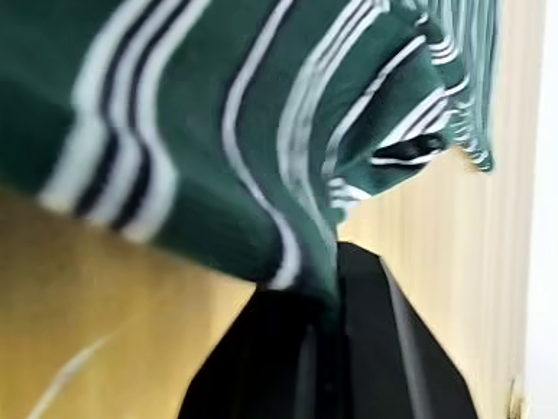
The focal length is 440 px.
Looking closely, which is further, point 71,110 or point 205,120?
point 205,120

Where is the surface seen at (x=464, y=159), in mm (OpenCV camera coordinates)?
(130, -35, 306)

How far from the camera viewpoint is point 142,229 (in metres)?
0.080

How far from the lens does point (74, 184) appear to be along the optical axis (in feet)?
0.233

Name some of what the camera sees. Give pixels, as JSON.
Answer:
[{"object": "striped sleeve hem", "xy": [252, 126]}]

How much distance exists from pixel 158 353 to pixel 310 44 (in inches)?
3.55

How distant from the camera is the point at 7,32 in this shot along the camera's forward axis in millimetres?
65

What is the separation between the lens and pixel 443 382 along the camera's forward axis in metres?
0.064

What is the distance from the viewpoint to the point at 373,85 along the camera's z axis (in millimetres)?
143

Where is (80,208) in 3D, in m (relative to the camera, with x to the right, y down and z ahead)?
(-0.032, 0.000, 0.072)

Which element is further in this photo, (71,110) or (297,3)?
(297,3)

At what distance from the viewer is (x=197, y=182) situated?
85 millimetres

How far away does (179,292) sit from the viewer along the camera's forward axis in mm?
100

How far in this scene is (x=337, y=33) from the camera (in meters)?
0.132

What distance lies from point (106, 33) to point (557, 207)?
68.3 cm

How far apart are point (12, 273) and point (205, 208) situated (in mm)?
34

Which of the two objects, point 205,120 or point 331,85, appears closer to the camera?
point 205,120
